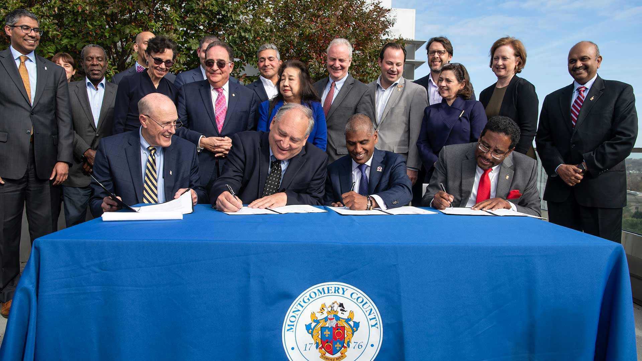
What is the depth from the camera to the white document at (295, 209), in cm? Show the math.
Edge pixels: (270, 209), (322, 208)
Real size parallel to the image plane ≈ 31.6 cm
Size in the image = √((322 - 270)² + (209 - 208)²) = 52 px
Focal length ≈ 460 px
Distance from the camera = focal length × real size / size in the image = 460 × 31.6 / 52 = 279.5 cm
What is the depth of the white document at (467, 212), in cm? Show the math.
Edge pixels: (441, 211), (494, 214)
Real size parallel to the image plane ≈ 33.3 cm
Size in the image = √((494 - 441)² + (214 - 211)²) = 53 px
Distance from the camera = focal length × real size / size in the image = 460 × 33.3 / 53 = 289.0 cm
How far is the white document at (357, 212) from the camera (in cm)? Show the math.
Edge pixels: (334, 211), (387, 213)
Real size parallel to the image plane ≈ 32.0 cm
Size in the image = √((387 - 334)² + (213 - 211)²) = 53 px
Distance from the camera = focal length × real size / size in the image = 460 × 32.0 / 53 = 277.7 cm
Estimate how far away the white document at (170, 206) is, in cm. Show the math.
Edge pixels: (138, 210), (191, 192)
Real size parallel to the image plane ≈ 32.8 cm
Size in the image = √((191 - 138)² + (210 - 192)²) = 56 px
Distance from the camera = focal length × real size / size in the image = 460 × 32.8 / 56 = 269.4 cm
